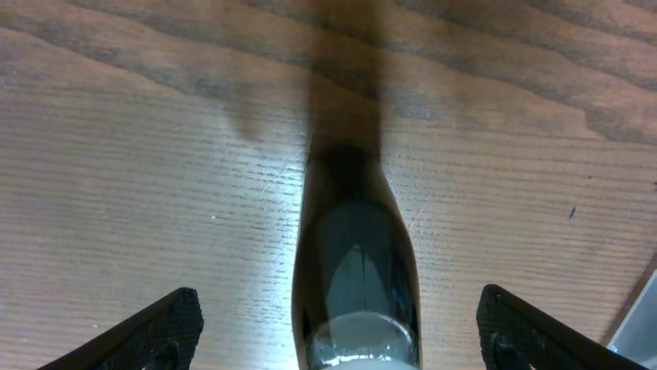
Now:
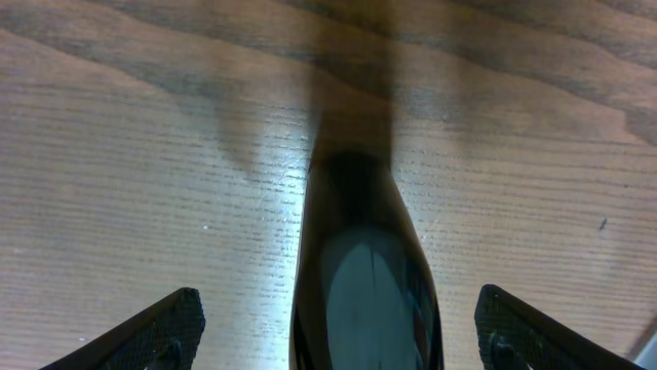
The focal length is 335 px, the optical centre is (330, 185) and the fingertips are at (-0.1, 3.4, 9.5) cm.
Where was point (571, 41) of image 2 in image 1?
[533, 49]
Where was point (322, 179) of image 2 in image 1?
[319, 169]
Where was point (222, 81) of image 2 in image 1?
[230, 84]
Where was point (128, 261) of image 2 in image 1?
[142, 250]
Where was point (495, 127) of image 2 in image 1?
[472, 125]
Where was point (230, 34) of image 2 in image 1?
[239, 43]
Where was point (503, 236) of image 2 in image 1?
[483, 225]
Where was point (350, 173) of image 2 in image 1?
[343, 163]
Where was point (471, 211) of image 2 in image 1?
[453, 201]
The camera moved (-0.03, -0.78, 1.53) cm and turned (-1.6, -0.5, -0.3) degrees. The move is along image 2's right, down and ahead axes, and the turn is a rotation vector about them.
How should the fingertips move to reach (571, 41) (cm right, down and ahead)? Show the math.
Match in image 1: (533, 49)
Lens distortion: small
Without the rotation = (533, 49) rotated by (1.6, 0.5, 0.3) degrees = (540, 38)
Shift in x = 540 - 571 = -31 px
Pixels from centre = 540 - 330 = 210 px
Depth = (focal length * move right - pixels from centre * move ahead) / shift = (335 * (-0.03) - 210 * 1.53) / (-31) = (-10.05 - 321.3) / (-31) = -331.35 / (-31) = 10.7 cm
Right of the camera = (x - centre x) * depth / focal length = (571 - 330) * 10.7 / 335 = 7.7 cm
Down from the camera = (y - centre y) * depth / focal length = (41 - 185) * 10.7 / 335 = -4.6 cm
Offset = (right, down, depth) - fingertips = (7.7, -4.6, 10.7) - (-0.1, 3.4, 9.5) = (7.8, -8.0, 1.2) cm
Between the fingers? no
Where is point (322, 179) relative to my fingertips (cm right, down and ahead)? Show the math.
Match in image 1: (319, 169)
Lens distortion: small
Without the rotation = (319, 169) rotated by (1.6, 0.5, 0.3) degrees = (322, 160)
Shift in y = 160 - 179 = -19 px
Pixels from centre = 160 - 185 = -25 px
Depth = (focal length * move down - pixels from centre * move ahead) / shift = (335 * (-0.78) - (-25) * 1.53) / (-19) = (-261.3 - (-38.25)) / (-19) = -223.05 / (-19) = 11.7 cm
Right of the camera = (x - centre x) * depth / focal length = (322 - 330) * 11.7 / 335 = -0.3 cm
Down from the camera = (y - centre y) * depth / focal length = (179 - 185) * 11.7 / 335 = -0.2 cm
Offset = (right, down, depth) - fingertips = (-0.3, -0.2, 11.7) - (-0.1, 3.4, 9.5) = (-0.2, -3.6, 2.2) cm
Between the fingers? no
